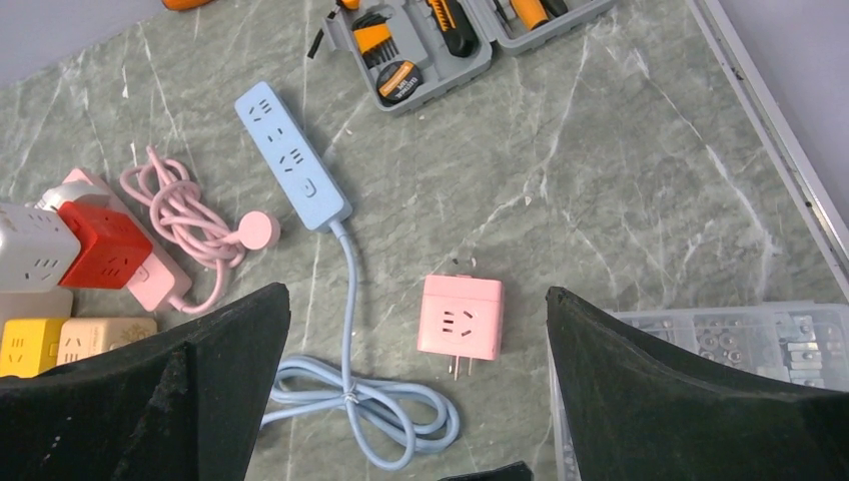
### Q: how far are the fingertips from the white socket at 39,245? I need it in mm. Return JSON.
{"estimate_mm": 368}

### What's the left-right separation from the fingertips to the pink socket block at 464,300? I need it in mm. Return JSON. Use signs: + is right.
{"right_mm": 29}

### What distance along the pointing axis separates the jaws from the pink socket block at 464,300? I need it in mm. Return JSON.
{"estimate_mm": 95}

